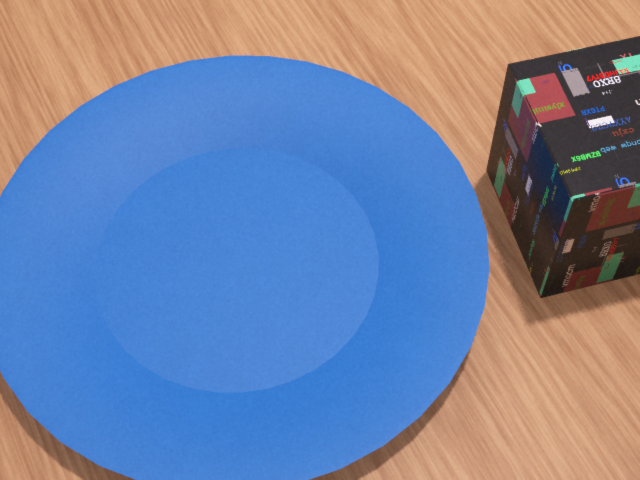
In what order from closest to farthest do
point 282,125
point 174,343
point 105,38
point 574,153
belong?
1. point 574,153
2. point 174,343
3. point 282,125
4. point 105,38

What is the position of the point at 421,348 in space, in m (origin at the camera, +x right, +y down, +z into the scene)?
(0.041, 0.044, 0.438)

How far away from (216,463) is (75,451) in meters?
0.060

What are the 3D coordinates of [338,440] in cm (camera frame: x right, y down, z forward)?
(0.7, 7.7, 41.6)

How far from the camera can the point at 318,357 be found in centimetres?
44.6

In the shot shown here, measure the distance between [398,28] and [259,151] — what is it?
10.4cm

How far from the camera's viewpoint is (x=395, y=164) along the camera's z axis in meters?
0.488

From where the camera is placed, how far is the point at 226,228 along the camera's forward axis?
18.91 inches

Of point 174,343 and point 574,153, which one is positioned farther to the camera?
point 174,343

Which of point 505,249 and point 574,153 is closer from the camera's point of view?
point 574,153

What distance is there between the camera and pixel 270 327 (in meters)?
0.454

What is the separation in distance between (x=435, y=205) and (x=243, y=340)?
10.3 centimetres

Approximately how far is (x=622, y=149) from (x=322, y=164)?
0.464 ft

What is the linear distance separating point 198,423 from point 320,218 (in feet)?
0.362

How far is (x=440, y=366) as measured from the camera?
0.431 metres

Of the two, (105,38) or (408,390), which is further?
(105,38)

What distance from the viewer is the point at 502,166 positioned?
474 mm

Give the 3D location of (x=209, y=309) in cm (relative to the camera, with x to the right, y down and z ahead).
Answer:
(-4.7, 2.9, 45.9)

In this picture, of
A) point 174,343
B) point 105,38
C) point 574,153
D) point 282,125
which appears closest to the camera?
point 574,153

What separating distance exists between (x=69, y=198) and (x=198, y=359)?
9.7 centimetres

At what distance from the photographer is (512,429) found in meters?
0.433

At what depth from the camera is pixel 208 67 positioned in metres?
0.514

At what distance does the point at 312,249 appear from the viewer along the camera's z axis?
0.474 metres
